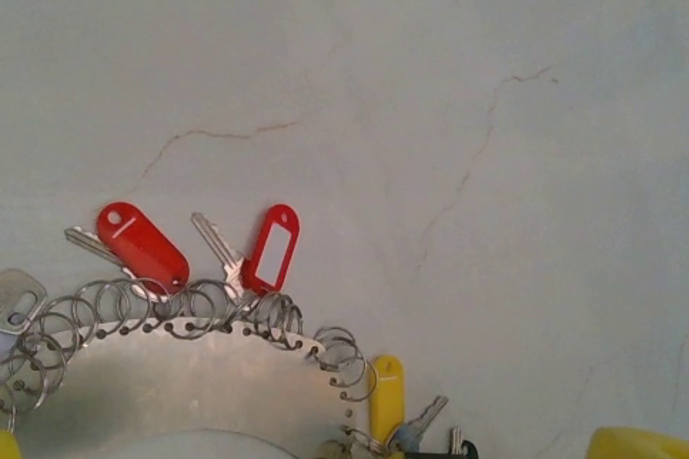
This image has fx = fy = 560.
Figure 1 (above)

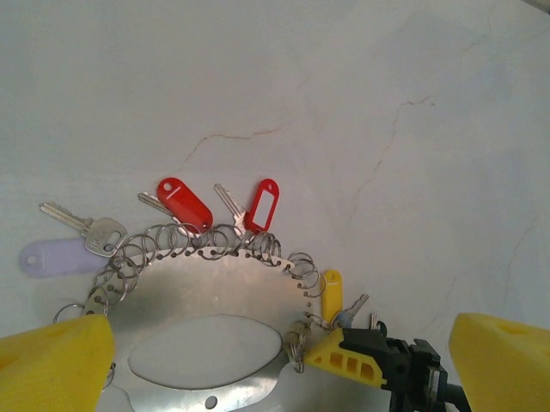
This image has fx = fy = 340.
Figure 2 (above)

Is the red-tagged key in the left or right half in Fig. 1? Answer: Left
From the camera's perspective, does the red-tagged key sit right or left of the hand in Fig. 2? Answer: Left
